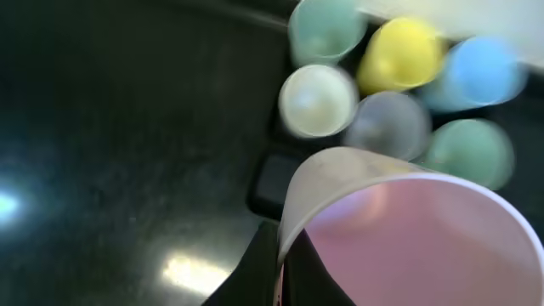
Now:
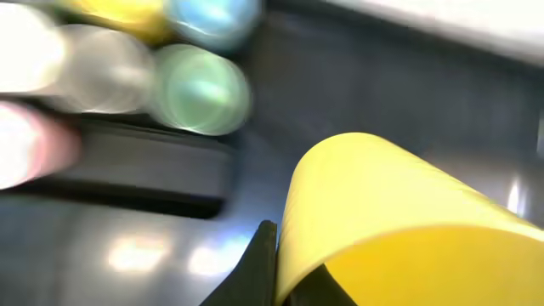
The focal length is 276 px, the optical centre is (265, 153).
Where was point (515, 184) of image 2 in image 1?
out of view
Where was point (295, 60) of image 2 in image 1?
[510, 137]
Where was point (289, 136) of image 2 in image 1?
hidden
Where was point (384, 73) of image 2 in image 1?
out of view
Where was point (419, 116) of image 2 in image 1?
out of view
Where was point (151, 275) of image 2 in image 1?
out of view
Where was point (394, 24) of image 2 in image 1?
out of view
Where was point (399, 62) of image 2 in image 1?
out of view
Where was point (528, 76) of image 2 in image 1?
out of view
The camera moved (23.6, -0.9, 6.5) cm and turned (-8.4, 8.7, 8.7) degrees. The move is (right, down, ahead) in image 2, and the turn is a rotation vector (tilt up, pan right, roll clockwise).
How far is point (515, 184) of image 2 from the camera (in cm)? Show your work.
Same point in image 1: out of view, so can't triangulate
Depth ≈ 42.9 cm
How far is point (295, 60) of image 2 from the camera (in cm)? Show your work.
Same point in image 1: (510, 137)
Lens distortion: small
With the camera's turn undone = (510, 137) rotated by (8.4, -8.7, -8.7) degrees = (441, 69)
Parallax in x = 441 - 295 = 146 px
Pixels from centre = 441 - 265 = 176 px
Depth = (focal length * move right - pixels from centre * move ahead) / parallax = (276 * 23.6 - 176 * 6.5) / 146 = (6513.6 - 1144) / 146 = 5369.6 / 146 = 36.8 cm
